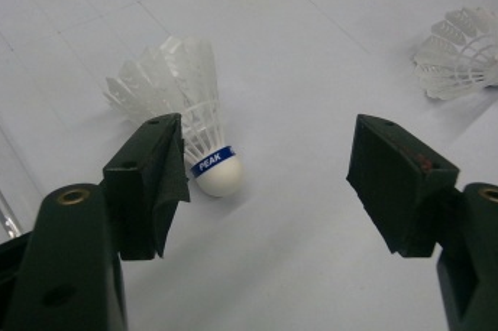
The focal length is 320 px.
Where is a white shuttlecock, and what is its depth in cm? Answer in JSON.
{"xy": [465, 59], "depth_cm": 24.7}
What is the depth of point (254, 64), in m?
0.23
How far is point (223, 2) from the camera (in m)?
0.25
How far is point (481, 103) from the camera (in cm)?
24.7
